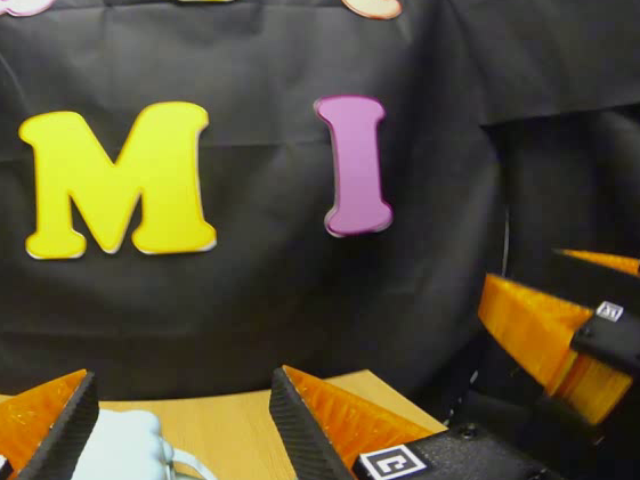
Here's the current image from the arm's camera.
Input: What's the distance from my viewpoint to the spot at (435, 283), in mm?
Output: 808mm
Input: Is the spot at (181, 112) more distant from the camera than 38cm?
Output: Yes
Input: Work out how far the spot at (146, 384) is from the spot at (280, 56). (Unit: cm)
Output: 76.0cm
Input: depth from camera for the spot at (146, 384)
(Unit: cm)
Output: 58.0cm
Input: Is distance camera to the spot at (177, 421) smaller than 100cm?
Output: Yes
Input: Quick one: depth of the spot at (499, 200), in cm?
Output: 83.6cm
